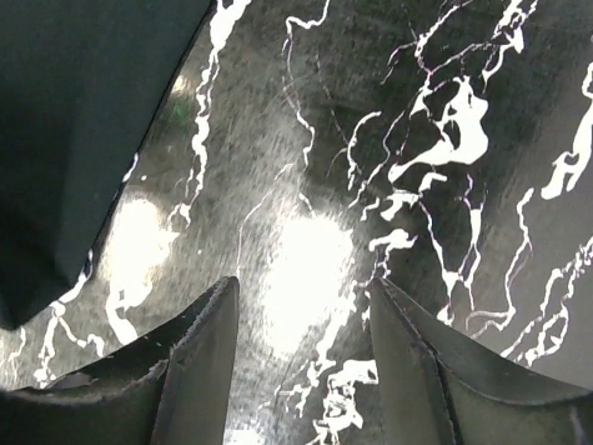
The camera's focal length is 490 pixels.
**Please estimate how far the black cloth at pixel (x=49, y=29) lies ahead of the gripper tips along its pointing axis. (in centimetres)**
The remaining forward travel before the fingers are even with the black cloth at pixel (x=49, y=29) is 15.7 centimetres.

**Looking at the image, how far left or right of the fingertips is the black cloth at pixel (x=49, y=29) (centimetres)?**
The TCP must translate sideways to align with the black cloth at pixel (x=49, y=29), by 13.1 centimetres left.

